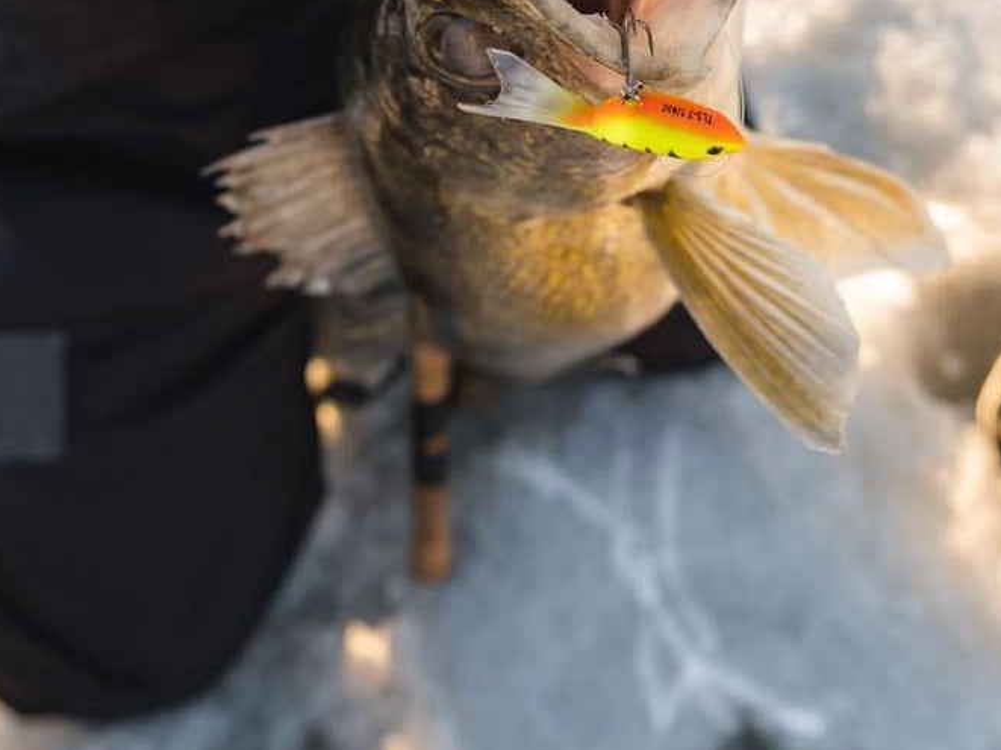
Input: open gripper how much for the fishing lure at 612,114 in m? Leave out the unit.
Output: 0.012
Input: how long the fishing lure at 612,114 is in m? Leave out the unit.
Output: 0.053
